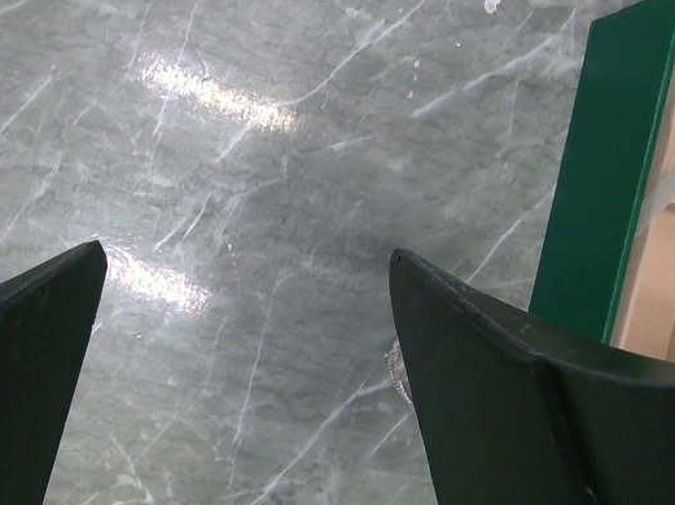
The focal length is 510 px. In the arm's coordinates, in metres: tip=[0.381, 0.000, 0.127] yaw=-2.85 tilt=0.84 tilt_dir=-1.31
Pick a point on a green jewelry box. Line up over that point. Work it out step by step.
Green jewelry box: at (608, 284)
Where the gripper would land: (248, 221)
Error right in the picture ≈ 0.152 m
Error up in the picture ≈ -0.021 m
Picture right, in the arm's axes = (cos(yaw), sin(yaw)) = (cos(-2.85), sin(-2.85)) = (-0.958, -0.287)
Picture up, in the arm's axes = (-sin(yaw), cos(yaw)) = (0.287, -0.958)
Move = error right × picture right + error up × picture up = 0.152 × (-0.958, -0.287) + (-0.021) × (0.287, -0.958) = (-0.152, -0.024) m
New position = tip + move = (0.381, 0.000) + (-0.152, -0.024) = (0.229, -0.024) m
Distance to move = √((-0.152)² + (-0.024)²) = 0.154 m
Lined up before moving (within 0.02 m)? 0.154 ≥ 0.02, so no
